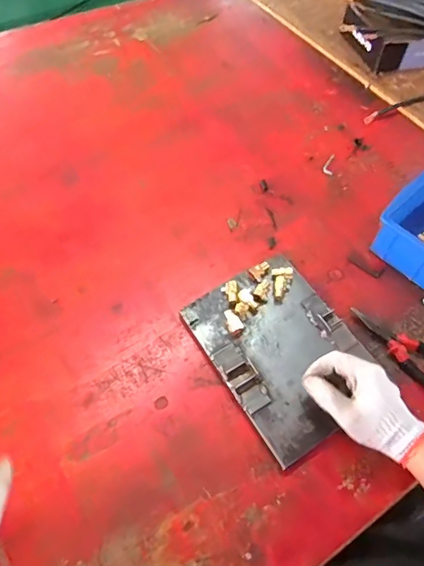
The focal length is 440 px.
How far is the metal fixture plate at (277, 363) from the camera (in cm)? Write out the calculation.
Edges: (233, 276), (337, 430)
True span ≈ 25.6 cm
Span in pixels = √((337 − 233)² + (430 − 276)²) = 186 px
Depth = focal length × true span / span in pixels = 440 × 25.6 / 186 = 60.6 cm
